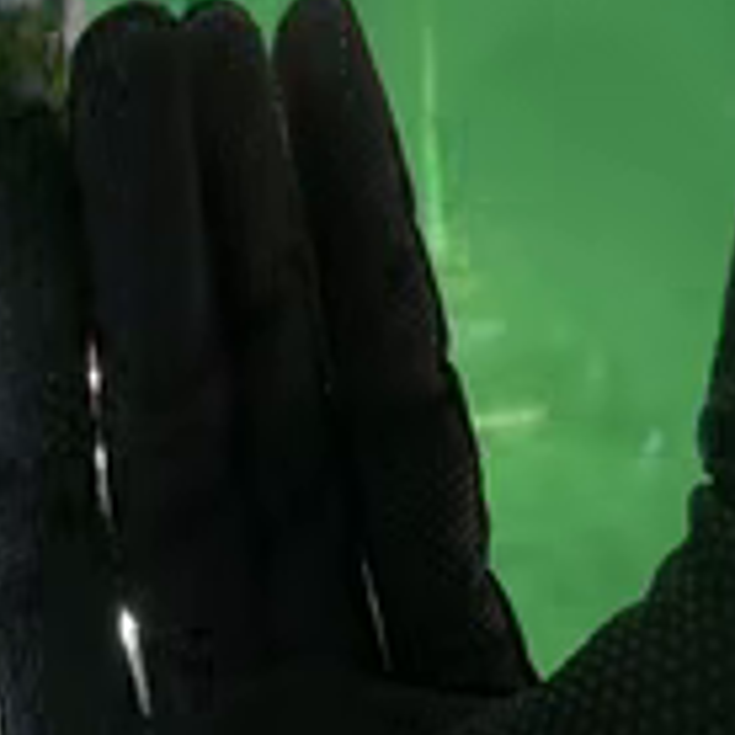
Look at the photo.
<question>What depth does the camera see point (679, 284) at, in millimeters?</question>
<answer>Approx. 549 millimeters</answer>
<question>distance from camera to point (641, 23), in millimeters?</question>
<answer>Approx. 519 millimeters</answer>
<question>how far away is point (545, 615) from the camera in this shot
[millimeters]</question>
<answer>Approx. 590 millimeters</answer>
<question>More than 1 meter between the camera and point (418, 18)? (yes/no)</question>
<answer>No</answer>
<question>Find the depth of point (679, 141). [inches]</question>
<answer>Approx. 21 inches</answer>
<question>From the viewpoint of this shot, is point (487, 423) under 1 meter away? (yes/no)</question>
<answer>Yes</answer>
